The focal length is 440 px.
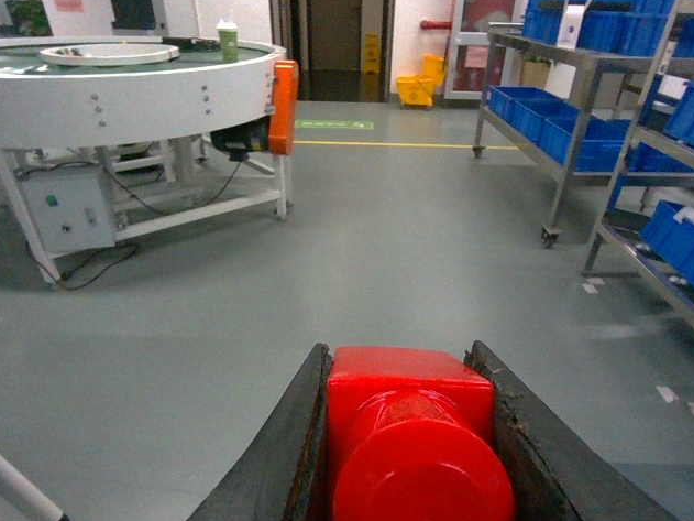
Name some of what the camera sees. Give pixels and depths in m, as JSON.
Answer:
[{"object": "shelf", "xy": [564, 161], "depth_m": 2.189}, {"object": "red block", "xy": [407, 436], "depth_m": 0.064}]

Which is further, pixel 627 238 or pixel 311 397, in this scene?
pixel 627 238

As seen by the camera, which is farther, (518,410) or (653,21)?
(653,21)

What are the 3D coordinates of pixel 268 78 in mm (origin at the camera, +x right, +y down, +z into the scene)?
(-359, -832, 2046)

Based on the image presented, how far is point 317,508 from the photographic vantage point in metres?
0.061

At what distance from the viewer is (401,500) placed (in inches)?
2.43

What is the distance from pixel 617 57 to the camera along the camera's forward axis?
5.980ft

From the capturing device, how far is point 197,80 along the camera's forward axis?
1.711m

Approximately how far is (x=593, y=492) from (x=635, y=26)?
261.6 centimetres

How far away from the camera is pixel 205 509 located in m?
0.060

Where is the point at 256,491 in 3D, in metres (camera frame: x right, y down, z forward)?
(-0.013, 0.033, 0.062)

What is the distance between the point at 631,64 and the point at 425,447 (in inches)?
89.90

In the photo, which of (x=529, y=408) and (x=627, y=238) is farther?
(x=627, y=238)

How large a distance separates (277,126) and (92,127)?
2.583 ft

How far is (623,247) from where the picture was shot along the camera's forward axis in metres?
1.762

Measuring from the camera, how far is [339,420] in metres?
0.080

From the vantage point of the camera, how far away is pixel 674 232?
1643mm
